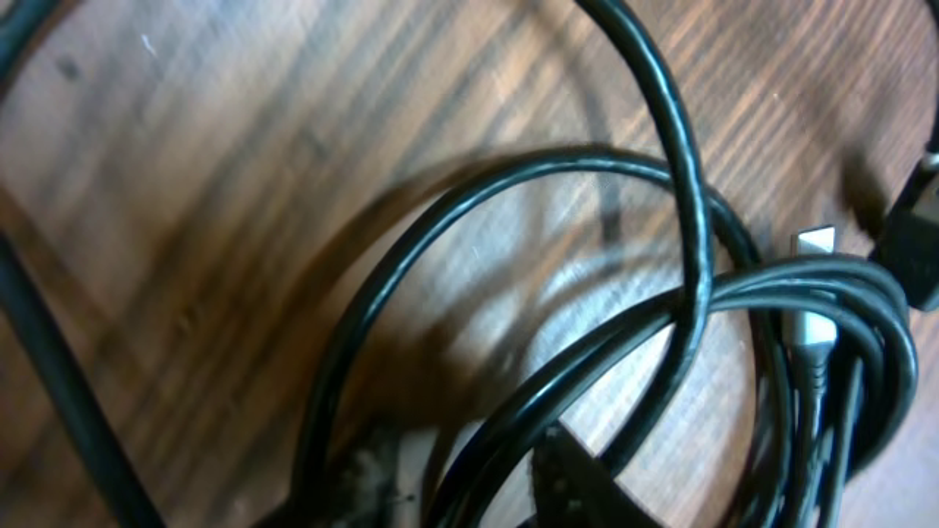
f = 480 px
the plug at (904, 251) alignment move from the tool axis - right: 101 millimeters; up: 27 millimeters
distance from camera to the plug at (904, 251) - 109 millimeters
